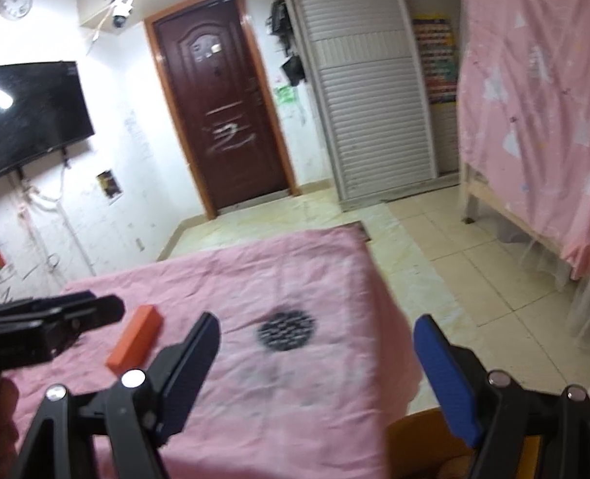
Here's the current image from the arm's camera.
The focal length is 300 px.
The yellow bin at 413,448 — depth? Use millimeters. 255 millimeters
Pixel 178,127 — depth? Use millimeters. 2375 millimeters
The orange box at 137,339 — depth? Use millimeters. 261 millimeters
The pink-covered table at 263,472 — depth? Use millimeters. 137 millimeters
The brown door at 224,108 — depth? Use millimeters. 2436 millimeters
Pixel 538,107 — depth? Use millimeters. 800 millimeters
